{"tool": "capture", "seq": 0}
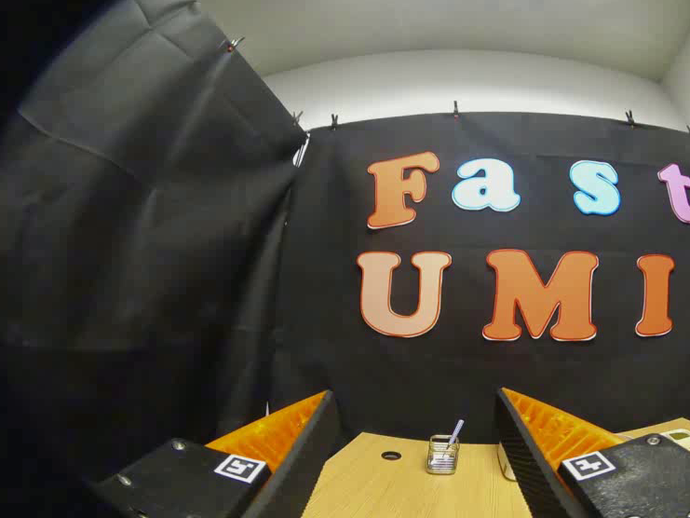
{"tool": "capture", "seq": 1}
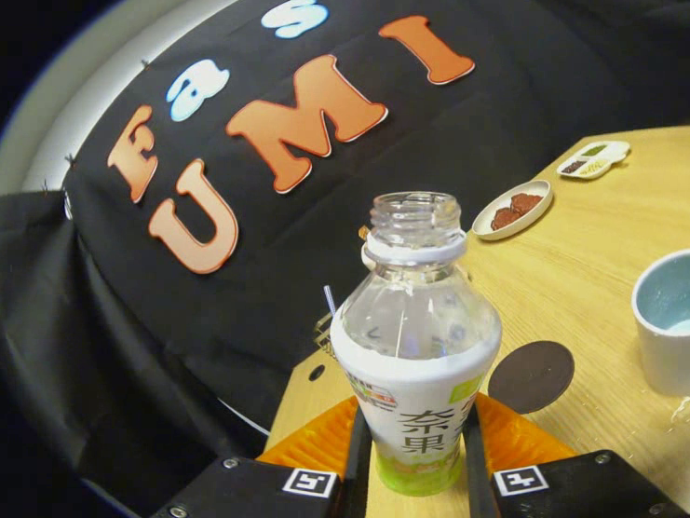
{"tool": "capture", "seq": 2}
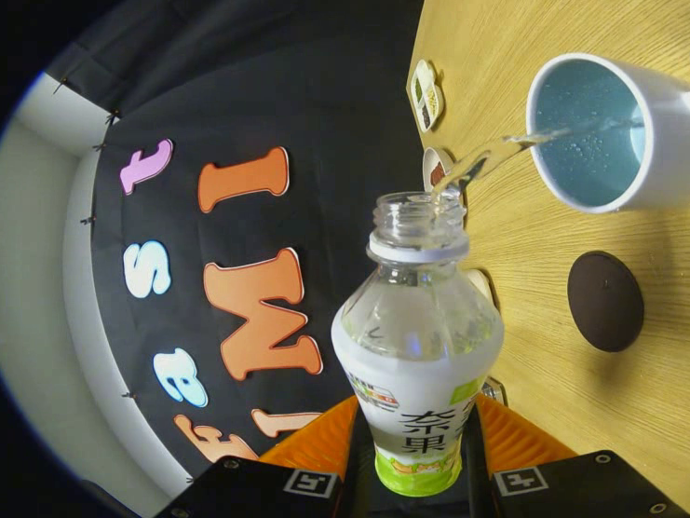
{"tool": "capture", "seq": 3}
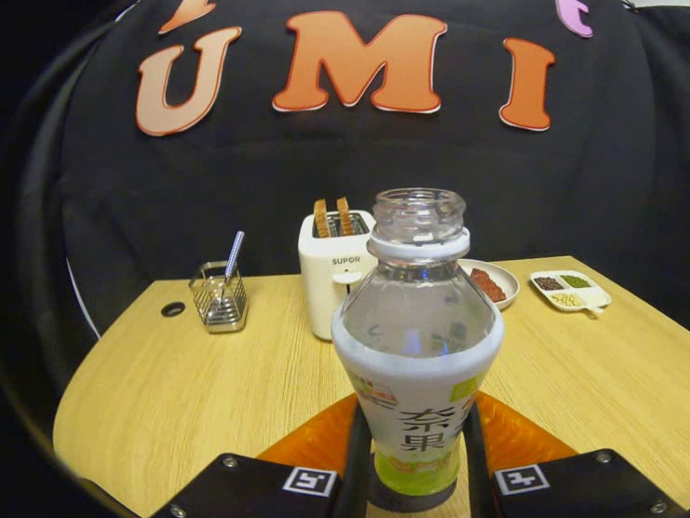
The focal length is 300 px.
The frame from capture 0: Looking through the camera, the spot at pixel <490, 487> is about 0.41 metres away.
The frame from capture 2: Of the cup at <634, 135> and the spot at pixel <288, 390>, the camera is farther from the spot at pixel <288, 390>.
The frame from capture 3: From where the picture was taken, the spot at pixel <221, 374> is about 0.37 metres away.
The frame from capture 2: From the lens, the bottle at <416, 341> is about 0.08 metres away.
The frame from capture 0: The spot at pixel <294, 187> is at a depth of 1.23 metres.
